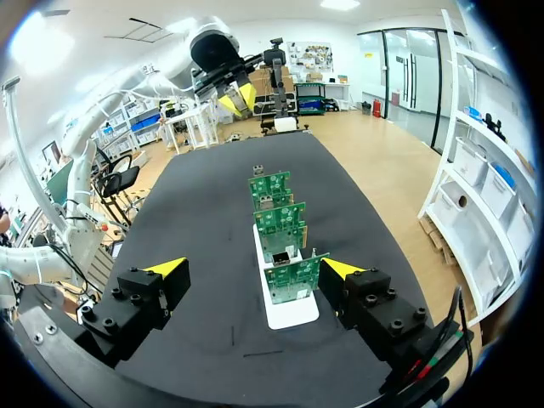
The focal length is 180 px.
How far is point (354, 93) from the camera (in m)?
3.554
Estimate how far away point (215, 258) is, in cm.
34.2
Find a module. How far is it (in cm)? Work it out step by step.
Location: (282, 229)
Opposite edges: (260, 239), (306, 229)
Apparent size = √((306 − 260)² + (239 − 229)²) = 47 px
Real size ≈ 6.6 cm
Depth = focal length × real size ÷ apparent size = 180 × 6.6 ÷ 47 = 25.3 cm
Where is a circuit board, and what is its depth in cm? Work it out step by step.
Location: (270, 193)
Opposite edges: (252, 194), (286, 188)
Apparent size = √((286 − 252)² + (194 − 188)²) = 35 px
Real size ≈ 5.6 cm
Depth = focal length × real size ÷ apparent size = 180 × 5.6 ÷ 35 = 28.8 cm
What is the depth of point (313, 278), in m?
0.184
